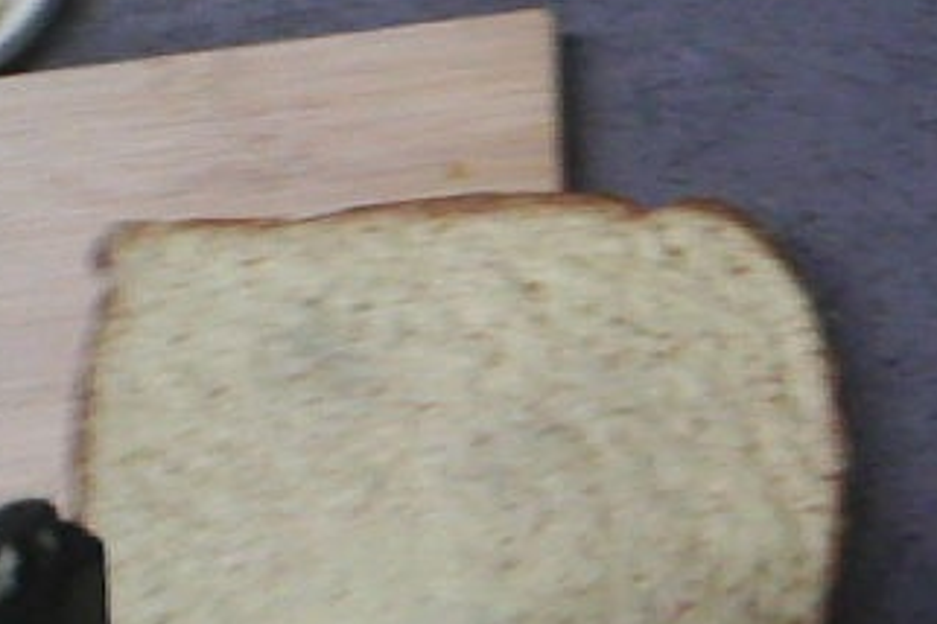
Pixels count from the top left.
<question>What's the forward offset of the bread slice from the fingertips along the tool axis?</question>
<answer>12.9 cm</answer>
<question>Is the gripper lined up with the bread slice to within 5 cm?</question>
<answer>no</answer>
